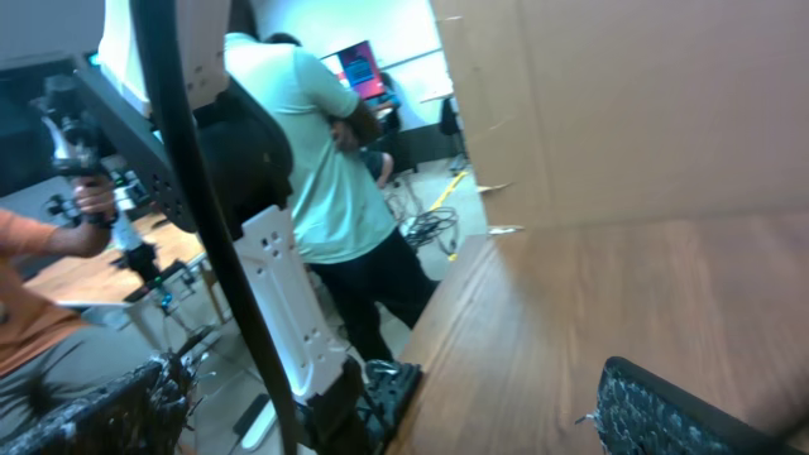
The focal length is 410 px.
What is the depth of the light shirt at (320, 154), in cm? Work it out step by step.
Real size ≈ 60.4 cm
Edge pixels: (277, 44), (360, 255)
Apparent size = sqrt((360 - 277)^2 + (255 - 44)^2) = 227 px
Distance from the camera = focal length * real size / apparent size = 410 * 60.4 / 227 = 109.1 cm
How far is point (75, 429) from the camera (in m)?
0.062
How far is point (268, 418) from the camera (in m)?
1.863
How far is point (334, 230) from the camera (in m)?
1.182
